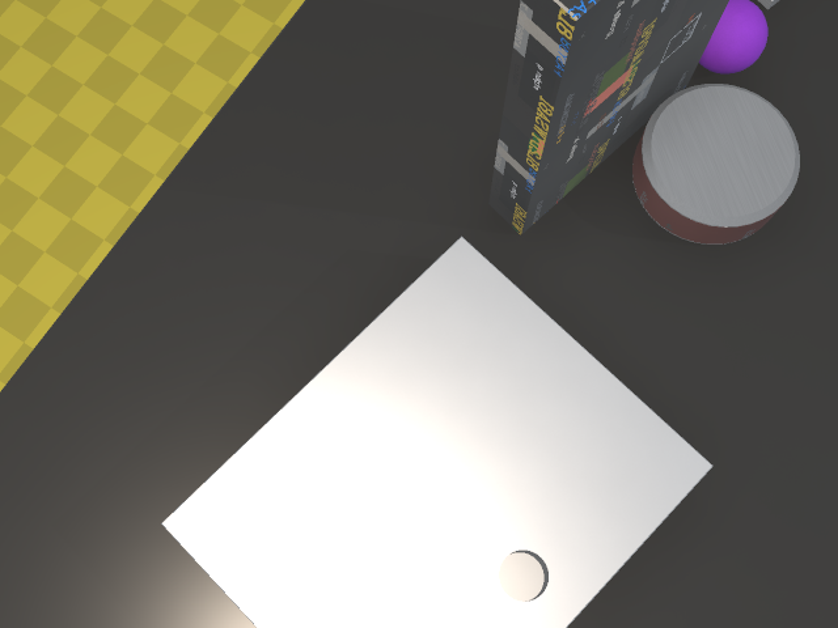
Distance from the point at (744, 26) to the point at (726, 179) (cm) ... 9
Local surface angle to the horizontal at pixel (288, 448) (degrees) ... 0
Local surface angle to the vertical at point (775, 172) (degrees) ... 90
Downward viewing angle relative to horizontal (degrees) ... 73
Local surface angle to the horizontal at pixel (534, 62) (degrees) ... 90
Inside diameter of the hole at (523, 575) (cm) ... 2
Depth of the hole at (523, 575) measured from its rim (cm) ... 2
